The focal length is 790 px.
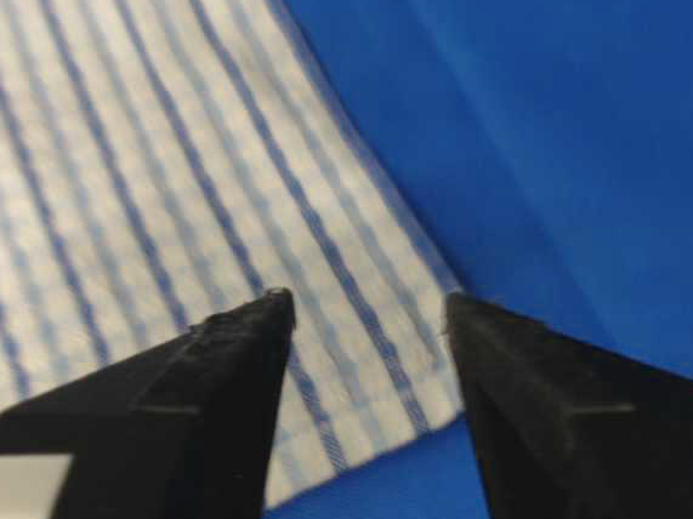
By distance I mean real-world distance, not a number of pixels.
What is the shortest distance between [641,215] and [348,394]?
0.369 feet

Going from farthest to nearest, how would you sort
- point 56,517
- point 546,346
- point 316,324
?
point 316,324, point 546,346, point 56,517

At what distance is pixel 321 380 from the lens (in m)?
0.244

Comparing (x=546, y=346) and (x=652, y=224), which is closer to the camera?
(x=546, y=346)

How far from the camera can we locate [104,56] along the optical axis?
288 millimetres

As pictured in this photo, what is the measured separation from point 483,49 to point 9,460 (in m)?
0.244

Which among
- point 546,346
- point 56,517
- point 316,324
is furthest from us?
point 316,324

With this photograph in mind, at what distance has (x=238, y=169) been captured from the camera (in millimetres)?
269

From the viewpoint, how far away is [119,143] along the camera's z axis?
0.275m

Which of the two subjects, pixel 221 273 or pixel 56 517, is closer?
pixel 56 517

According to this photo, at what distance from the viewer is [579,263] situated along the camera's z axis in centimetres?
25.3

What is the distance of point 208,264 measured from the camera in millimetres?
258

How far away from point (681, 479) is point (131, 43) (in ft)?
0.861

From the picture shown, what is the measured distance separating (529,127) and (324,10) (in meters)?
0.088

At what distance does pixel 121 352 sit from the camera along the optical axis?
0.248m

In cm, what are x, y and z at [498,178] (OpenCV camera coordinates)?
(5.1, -2.7, 26.5)

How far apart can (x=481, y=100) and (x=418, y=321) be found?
0.084m

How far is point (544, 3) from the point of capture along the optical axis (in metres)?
0.292

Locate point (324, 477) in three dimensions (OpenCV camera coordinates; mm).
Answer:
(-6, 65, 233)

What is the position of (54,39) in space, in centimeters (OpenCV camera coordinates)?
(-10.7, -8.1, 29.1)

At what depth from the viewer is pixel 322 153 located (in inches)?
10.63

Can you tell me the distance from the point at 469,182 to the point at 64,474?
209 mm

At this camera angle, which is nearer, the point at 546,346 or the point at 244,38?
the point at 546,346
